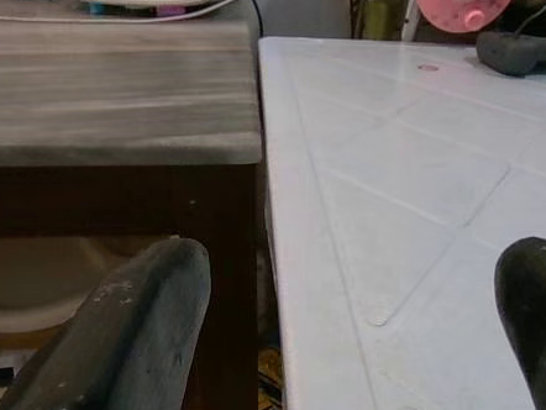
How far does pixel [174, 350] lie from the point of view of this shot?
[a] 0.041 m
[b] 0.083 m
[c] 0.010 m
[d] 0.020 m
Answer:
b
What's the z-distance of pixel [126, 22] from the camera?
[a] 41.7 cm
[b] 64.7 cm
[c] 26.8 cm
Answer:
b
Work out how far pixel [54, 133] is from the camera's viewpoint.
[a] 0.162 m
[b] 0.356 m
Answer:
b
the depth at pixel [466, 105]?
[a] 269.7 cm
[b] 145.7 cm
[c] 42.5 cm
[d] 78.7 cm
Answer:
c
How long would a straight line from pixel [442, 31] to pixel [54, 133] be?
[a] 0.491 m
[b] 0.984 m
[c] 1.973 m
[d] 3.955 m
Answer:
a
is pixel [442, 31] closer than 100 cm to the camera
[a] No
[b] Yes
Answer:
b
